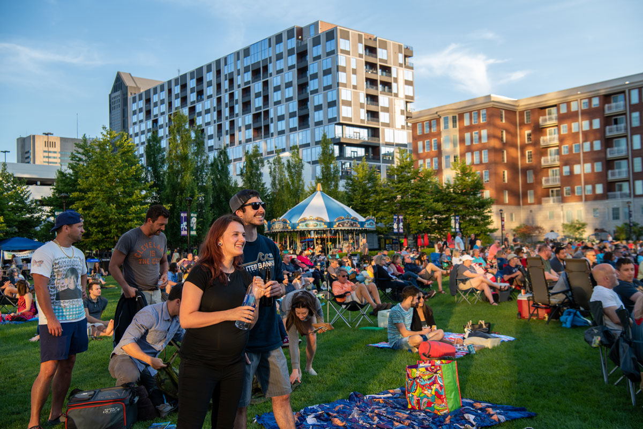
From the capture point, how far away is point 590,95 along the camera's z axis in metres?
59.0

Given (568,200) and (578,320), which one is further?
(568,200)

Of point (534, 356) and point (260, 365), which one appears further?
point (534, 356)

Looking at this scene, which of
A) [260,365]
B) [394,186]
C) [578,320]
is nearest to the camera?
[260,365]

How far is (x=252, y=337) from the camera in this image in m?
3.60

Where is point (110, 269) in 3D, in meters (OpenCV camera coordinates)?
(-2.30, 0.60, 5.29)

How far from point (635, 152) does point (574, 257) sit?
169 feet

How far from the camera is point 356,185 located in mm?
47531

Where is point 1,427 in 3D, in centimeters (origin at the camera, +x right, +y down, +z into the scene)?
(-316, 209, 478)

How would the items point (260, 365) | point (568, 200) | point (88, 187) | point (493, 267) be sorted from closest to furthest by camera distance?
point (260, 365) < point (493, 267) < point (88, 187) < point (568, 200)

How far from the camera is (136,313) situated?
5320 millimetres

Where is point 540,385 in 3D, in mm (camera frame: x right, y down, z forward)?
(2701, 2108, 5973)

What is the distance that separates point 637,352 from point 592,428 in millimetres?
992

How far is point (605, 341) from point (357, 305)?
550cm

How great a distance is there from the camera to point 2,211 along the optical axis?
114 ft

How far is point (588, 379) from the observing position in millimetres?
6074

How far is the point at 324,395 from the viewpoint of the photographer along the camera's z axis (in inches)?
228

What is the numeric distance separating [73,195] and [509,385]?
29102 mm

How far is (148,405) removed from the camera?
5.00 m

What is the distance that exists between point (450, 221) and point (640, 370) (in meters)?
42.0

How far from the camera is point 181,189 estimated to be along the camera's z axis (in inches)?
1409

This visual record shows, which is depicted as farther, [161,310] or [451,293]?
[451,293]

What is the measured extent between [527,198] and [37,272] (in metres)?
69.0
